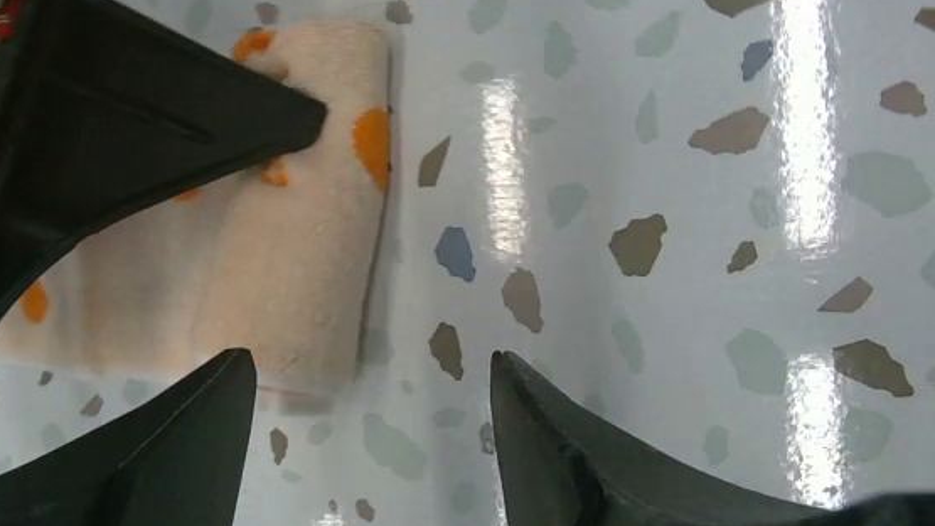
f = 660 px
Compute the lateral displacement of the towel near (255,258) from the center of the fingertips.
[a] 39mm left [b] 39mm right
a
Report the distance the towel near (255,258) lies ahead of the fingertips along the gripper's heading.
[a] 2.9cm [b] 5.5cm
b
